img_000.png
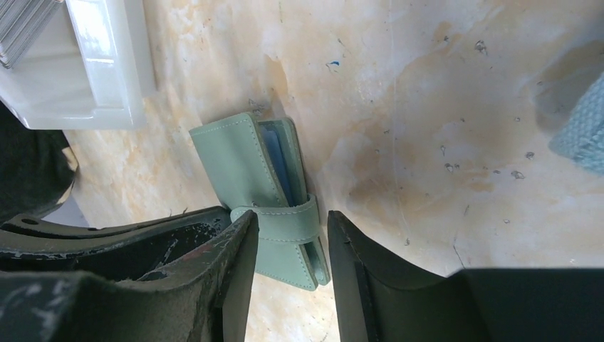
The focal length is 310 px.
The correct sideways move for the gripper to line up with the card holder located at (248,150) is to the left.
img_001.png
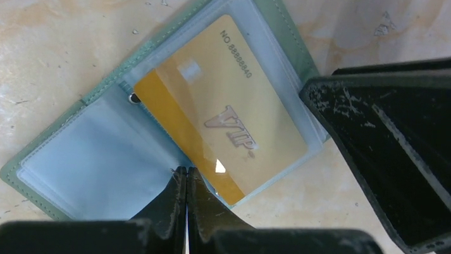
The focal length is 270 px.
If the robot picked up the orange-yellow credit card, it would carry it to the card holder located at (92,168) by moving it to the left in the frame.
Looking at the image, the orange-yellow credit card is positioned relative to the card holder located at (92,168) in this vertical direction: up.
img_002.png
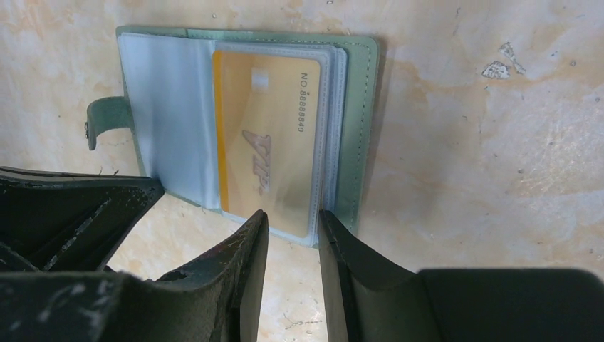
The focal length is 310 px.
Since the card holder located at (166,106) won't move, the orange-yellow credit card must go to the left in the image to meet it.
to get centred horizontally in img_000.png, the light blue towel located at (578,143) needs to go left.
